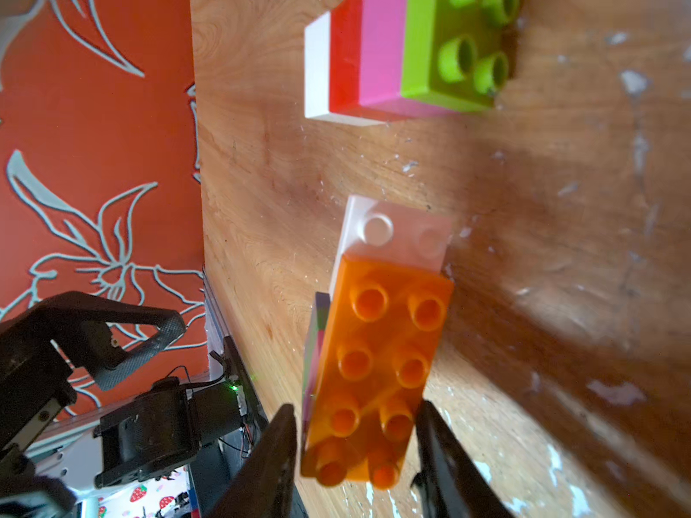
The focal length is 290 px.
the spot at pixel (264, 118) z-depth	9.8 in
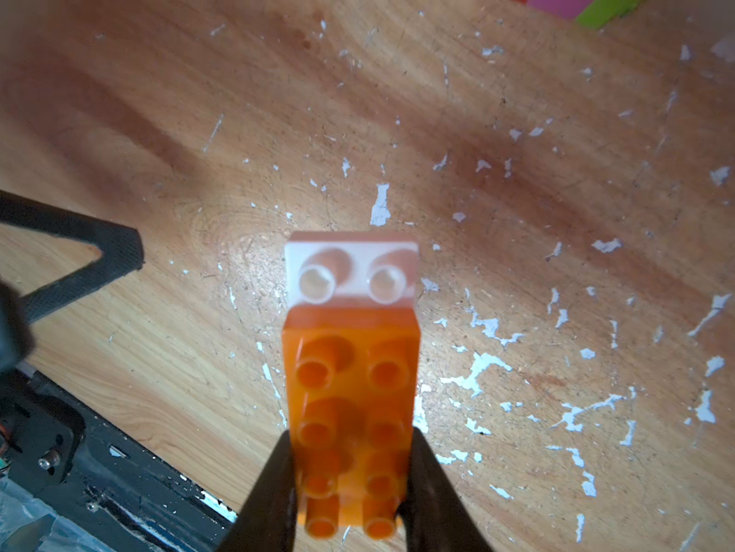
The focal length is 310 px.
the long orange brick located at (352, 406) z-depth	3.0 in
